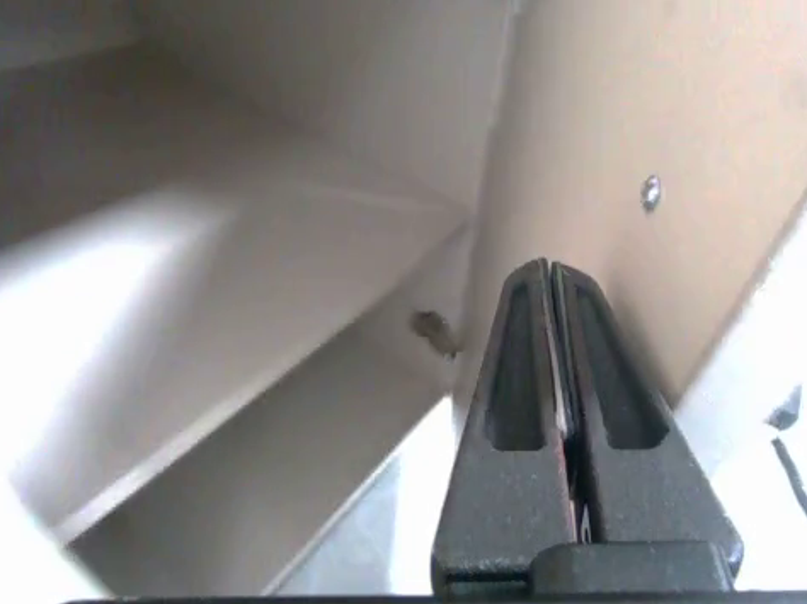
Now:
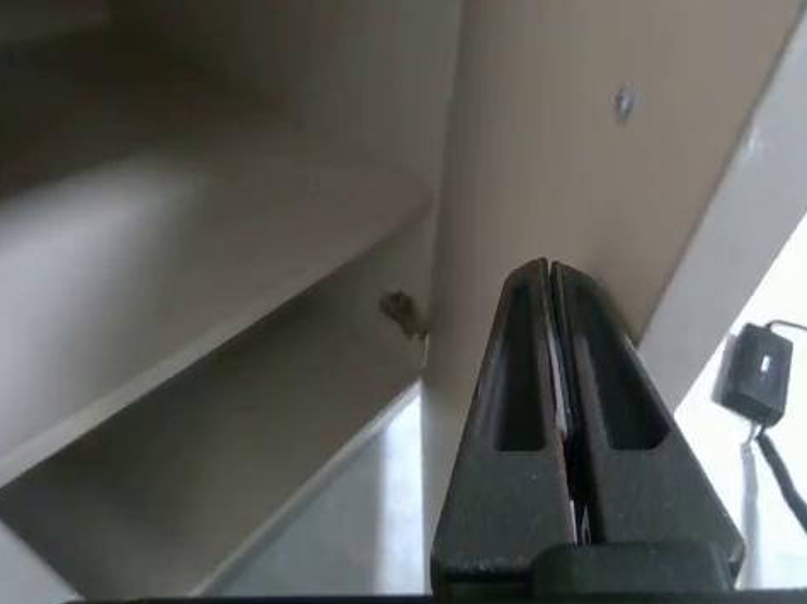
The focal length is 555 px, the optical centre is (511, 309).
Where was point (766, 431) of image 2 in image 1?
[780, 434]
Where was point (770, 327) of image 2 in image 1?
hidden
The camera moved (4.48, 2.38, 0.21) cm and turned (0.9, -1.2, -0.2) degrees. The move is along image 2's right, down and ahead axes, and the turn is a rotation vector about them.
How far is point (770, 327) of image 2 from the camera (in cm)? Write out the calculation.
In image 1: hidden, so can't triangulate
Estimated depth ≈ 107.9 cm
